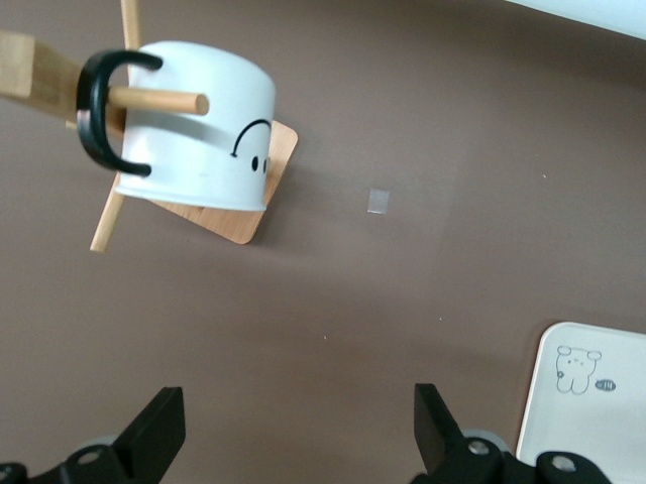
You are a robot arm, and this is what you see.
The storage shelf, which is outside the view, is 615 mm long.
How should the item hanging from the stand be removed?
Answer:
Grip it firmly and slide it gently along the peg until its handle clears the end.
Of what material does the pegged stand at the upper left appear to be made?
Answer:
Light-coloured wood
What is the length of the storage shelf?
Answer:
The storage shelf is 615 mm long.
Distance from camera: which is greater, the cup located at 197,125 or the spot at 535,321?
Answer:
spot at 535,321
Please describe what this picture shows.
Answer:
A white mug with a black handle and a simple drawn face hangs on a pegged stand above a brown surface, with a white tray at the lower right and two black gripper fingers at the bottom edge.
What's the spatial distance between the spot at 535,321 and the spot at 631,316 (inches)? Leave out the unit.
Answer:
5.0
